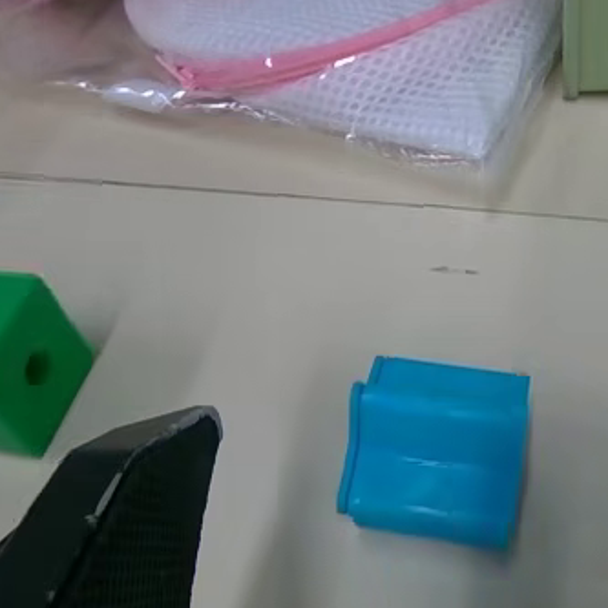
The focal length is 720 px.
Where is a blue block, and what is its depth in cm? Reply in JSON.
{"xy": [437, 453], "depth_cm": 12.7}
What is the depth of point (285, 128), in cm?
23.5
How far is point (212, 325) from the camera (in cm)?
18.0
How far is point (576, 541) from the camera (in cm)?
13.4
